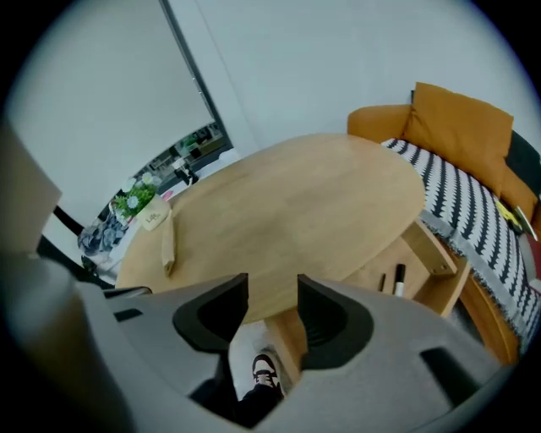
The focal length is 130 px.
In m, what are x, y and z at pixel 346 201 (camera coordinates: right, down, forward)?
(0.130, -0.019, 0.205)

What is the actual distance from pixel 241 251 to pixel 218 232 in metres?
0.08

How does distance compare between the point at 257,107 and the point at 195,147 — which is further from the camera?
the point at 195,147

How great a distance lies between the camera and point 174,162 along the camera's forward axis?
1.847 feet

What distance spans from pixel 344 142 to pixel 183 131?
2.408 ft

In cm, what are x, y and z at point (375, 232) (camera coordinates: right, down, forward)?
(15.0, 3.0, 15.3)

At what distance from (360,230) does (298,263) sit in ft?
0.34

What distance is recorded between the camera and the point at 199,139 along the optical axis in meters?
1.15

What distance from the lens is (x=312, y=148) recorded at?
375 mm

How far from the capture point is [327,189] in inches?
9.28

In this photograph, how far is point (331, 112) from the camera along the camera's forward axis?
585 millimetres

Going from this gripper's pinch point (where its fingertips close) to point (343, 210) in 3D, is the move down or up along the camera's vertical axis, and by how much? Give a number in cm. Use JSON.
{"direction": "up", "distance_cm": 5.7}

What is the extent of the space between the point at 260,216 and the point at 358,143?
385mm

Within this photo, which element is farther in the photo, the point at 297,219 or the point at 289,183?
the point at 289,183

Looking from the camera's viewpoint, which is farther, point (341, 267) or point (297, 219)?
point (297, 219)

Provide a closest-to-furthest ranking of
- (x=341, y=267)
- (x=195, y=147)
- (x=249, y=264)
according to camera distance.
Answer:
(x=341, y=267), (x=249, y=264), (x=195, y=147)

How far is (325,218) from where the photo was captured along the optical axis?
0.643 ft

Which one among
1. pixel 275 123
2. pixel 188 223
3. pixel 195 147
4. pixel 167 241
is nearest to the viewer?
pixel 167 241

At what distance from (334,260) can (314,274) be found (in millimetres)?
33

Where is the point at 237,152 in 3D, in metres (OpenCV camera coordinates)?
(-0.165, -0.291, 0.577)

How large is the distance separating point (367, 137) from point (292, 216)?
0.44 m

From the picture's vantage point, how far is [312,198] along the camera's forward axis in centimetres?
23.3

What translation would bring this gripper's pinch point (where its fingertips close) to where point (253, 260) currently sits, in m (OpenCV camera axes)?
(-0.021, 0.020, 0.077)

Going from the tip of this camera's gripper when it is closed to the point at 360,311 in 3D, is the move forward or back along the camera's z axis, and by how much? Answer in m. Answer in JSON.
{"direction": "back", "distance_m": 0.061}

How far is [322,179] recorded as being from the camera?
0.26 metres

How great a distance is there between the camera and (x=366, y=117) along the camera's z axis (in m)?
0.32

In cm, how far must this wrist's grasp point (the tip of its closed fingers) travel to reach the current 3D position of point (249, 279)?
7.6
